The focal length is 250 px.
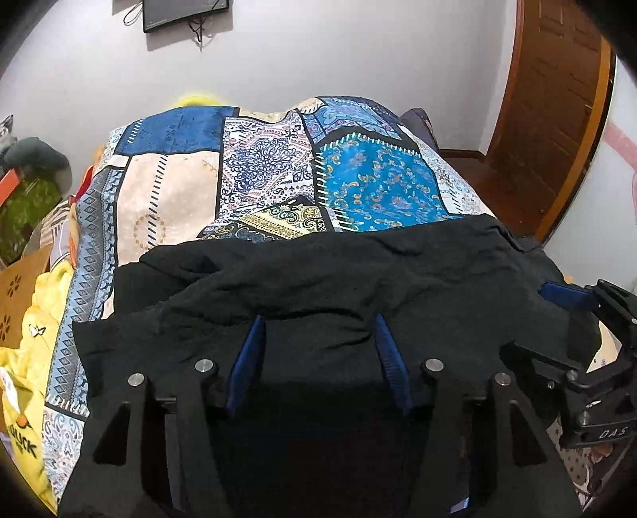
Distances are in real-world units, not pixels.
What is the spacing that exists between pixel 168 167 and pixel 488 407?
1.410ft

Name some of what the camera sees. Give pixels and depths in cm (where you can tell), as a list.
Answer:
- large black garment (319, 275): 11.9 cm
- cardboard box (20, 287)
- wooden door (553, 120)

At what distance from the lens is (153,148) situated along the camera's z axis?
0.311 metres

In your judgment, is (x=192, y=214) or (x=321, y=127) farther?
(x=321, y=127)

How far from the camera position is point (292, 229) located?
0.221 m

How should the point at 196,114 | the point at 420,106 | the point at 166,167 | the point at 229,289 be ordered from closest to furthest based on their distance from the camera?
the point at 229,289
the point at 166,167
the point at 196,114
the point at 420,106

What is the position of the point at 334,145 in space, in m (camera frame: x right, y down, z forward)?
(0.024, -0.174, 0.356)

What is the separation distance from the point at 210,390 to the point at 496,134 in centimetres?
216.0

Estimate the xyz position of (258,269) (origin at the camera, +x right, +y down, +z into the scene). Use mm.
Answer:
(-30, 6, 117)

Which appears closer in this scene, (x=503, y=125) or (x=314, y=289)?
(x=314, y=289)

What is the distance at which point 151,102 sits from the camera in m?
0.763

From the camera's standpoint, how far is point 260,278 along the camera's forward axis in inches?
4.59

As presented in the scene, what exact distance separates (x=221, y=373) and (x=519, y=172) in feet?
6.584

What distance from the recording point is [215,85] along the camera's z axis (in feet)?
2.773

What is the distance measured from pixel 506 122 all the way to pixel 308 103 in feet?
5.708

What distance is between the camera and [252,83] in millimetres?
902

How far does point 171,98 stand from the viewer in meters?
0.796

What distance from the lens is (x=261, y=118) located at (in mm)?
453
